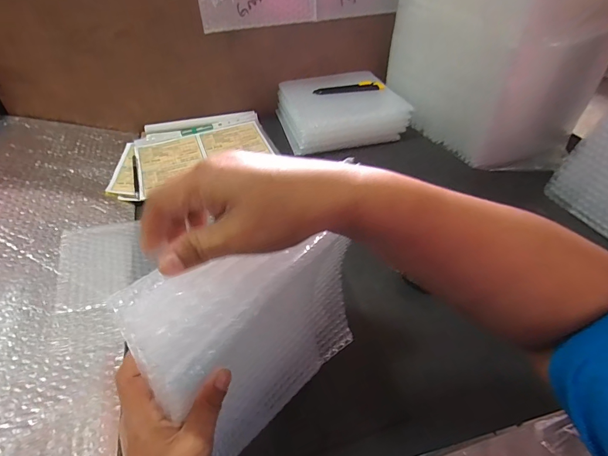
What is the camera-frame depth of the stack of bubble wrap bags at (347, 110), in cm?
84.1
